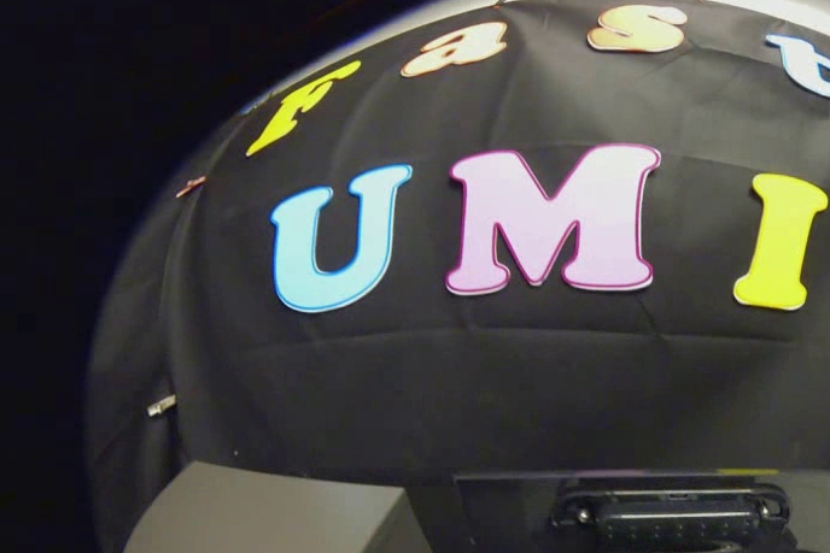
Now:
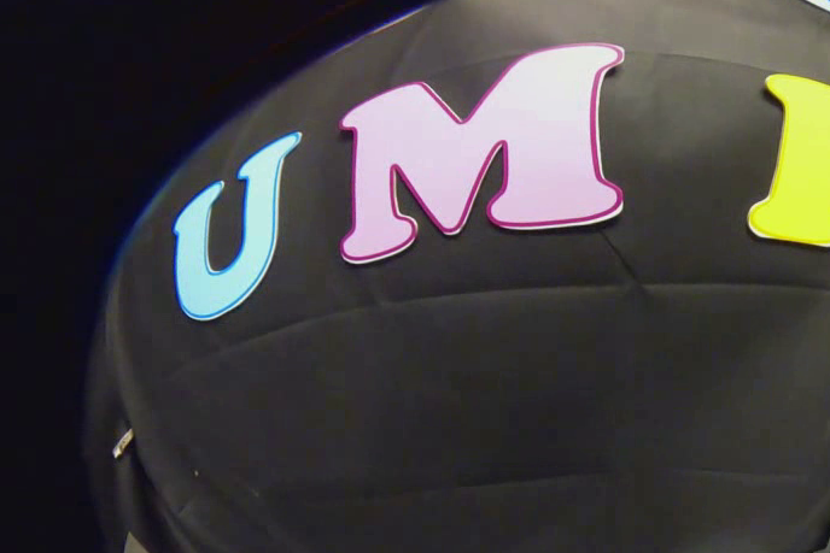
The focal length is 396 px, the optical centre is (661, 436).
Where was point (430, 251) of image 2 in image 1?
[516, 294]
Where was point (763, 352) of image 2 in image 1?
[743, 386]
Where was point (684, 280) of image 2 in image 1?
[690, 332]
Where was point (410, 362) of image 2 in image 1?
[487, 374]
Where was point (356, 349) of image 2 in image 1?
[443, 360]
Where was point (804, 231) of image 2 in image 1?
[773, 299]
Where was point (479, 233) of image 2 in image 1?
[554, 287]
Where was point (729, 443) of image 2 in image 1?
[717, 456]
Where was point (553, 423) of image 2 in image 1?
[587, 431]
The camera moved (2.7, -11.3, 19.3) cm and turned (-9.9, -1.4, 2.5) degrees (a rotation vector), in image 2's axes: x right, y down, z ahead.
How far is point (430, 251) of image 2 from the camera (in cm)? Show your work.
Match in image 1: (516, 294)
Lens distortion: too large to triangulate
Depth by eye ≈ 36.1 cm
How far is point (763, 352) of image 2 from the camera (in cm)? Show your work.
Match in image 1: (743, 386)
Lens distortion: too large to triangulate
Depth by eye ≈ 53.3 cm
